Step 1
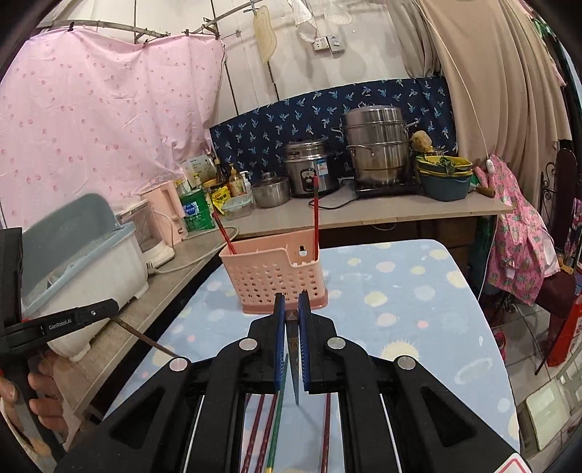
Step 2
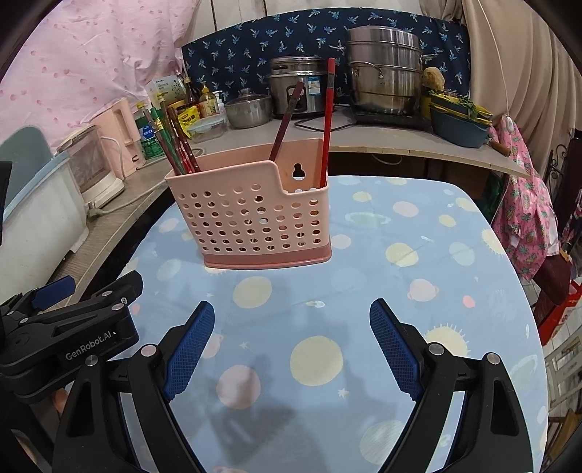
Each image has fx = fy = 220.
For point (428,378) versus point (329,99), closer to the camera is point (428,378).
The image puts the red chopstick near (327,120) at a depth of 21.4cm.
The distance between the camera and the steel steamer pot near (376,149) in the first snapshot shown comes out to 75.7cm.
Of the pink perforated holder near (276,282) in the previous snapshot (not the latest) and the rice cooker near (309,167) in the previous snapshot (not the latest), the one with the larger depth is the rice cooker.
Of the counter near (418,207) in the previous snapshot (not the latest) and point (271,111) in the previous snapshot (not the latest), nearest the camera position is the counter near (418,207) in the previous snapshot (not the latest).
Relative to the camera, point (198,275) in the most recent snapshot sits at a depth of 30.4cm.
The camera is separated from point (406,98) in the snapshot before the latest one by 89.7cm.
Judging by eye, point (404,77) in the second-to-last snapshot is 92.0cm from the camera.
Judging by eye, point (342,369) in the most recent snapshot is 19.1cm from the camera.
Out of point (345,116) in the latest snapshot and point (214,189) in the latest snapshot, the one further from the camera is point (345,116) in the latest snapshot.
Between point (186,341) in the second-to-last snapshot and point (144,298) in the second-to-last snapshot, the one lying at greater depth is point (144,298) in the second-to-last snapshot.
